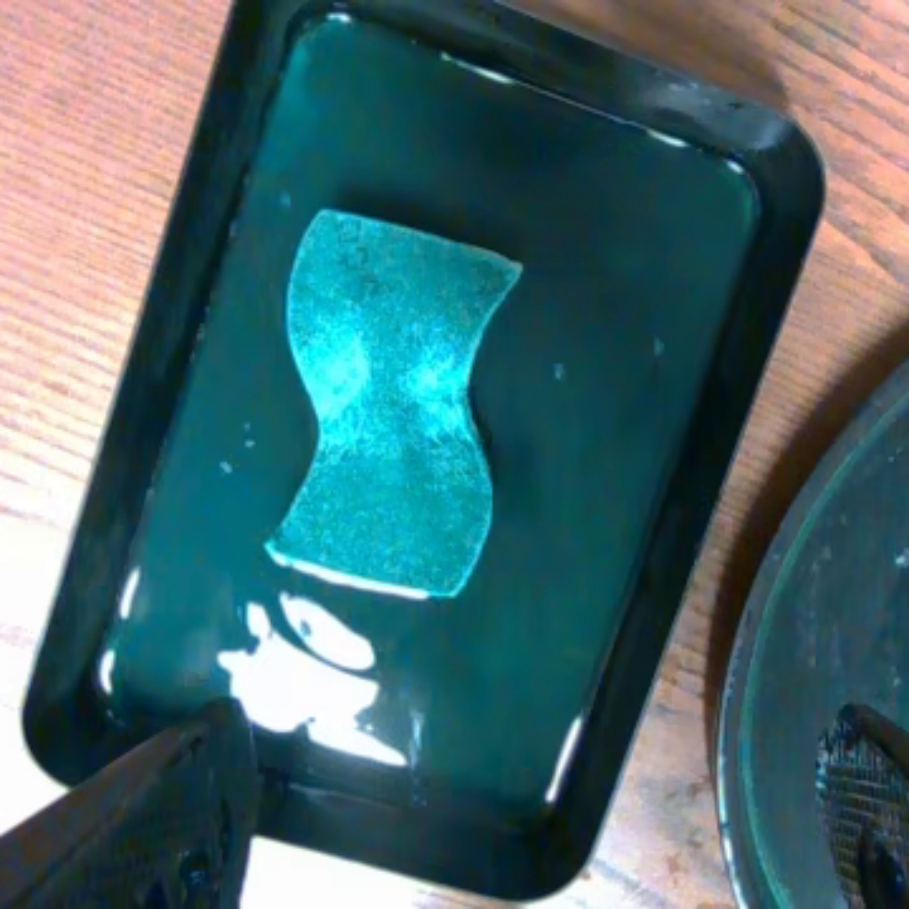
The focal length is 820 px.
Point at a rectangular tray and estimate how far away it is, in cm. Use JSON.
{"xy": [675, 198], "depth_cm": 29.0}
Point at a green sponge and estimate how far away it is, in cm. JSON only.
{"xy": [395, 291], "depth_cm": 26.1}
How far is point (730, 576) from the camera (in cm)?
31.0
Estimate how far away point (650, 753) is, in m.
0.314
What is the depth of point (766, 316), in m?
0.270
